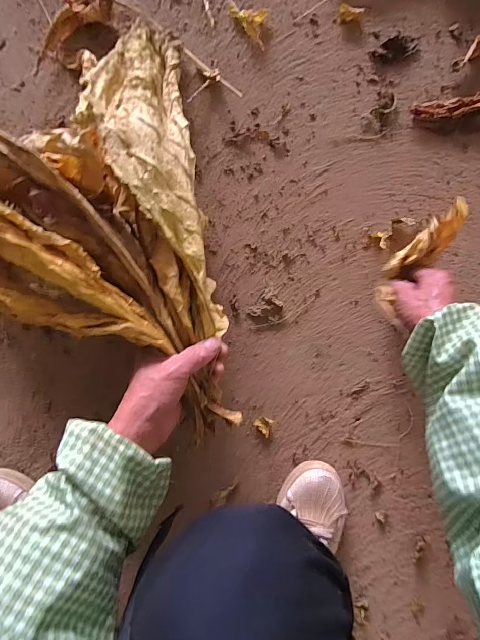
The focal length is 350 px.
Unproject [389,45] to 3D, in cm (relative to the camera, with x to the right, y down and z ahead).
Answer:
(19.7, -36.3, 45.1)

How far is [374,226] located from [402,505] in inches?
15.62

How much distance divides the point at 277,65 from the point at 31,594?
1.945 ft

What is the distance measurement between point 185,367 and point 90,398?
0.273 metres

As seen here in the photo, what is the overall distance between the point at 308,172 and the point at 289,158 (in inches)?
1.25

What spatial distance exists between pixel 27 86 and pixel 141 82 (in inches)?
8.95

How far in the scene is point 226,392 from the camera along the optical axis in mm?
495

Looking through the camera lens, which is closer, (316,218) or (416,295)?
(416,295)

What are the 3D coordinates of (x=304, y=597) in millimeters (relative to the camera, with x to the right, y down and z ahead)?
(35, 149, 194)

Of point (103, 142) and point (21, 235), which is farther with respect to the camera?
point (103, 142)

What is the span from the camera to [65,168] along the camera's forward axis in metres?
0.288

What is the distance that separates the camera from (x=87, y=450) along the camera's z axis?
0.277m

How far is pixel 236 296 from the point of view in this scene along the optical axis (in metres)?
0.484

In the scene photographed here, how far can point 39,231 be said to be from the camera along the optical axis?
27.8 centimetres

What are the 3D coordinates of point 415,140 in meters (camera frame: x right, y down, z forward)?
(0.237, -0.243, 0.465)

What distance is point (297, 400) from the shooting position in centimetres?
49.6

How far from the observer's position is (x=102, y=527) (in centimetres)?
27.9

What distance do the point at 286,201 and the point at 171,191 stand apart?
0.632ft

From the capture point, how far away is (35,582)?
0.238 m

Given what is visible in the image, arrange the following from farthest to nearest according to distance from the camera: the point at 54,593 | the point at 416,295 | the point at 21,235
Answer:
1. the point at 416,295
2. the point at 21,235
3. the point at 54,593

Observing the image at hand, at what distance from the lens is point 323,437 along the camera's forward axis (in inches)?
19.65

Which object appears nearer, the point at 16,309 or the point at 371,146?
the point at 16,309

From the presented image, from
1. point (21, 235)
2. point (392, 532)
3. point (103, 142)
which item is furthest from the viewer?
point (392, 532)
